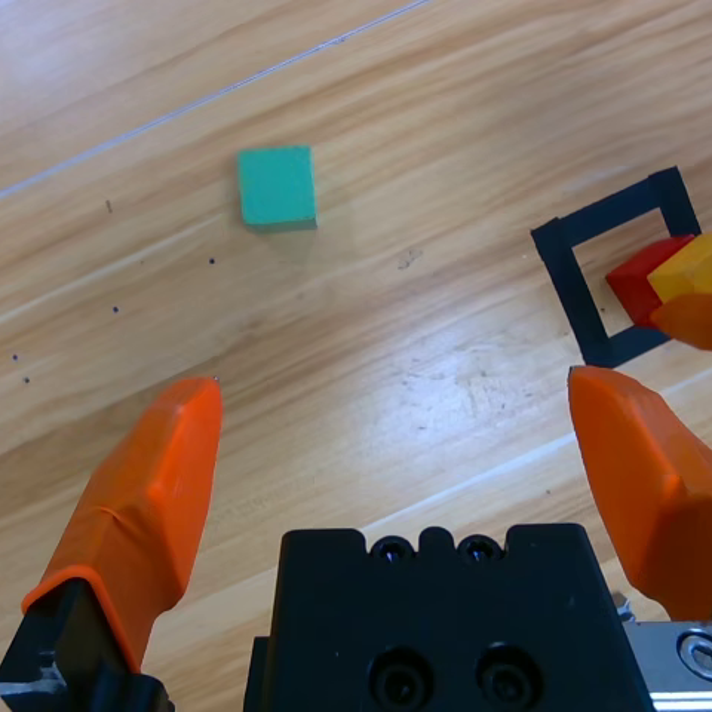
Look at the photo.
Side to side, the width of the green cube @ x=276, y=184 is about 1.6 inches.
From the viewpoint of this photo, the green cube @ x=276, y=184 is 12.5 inches away.
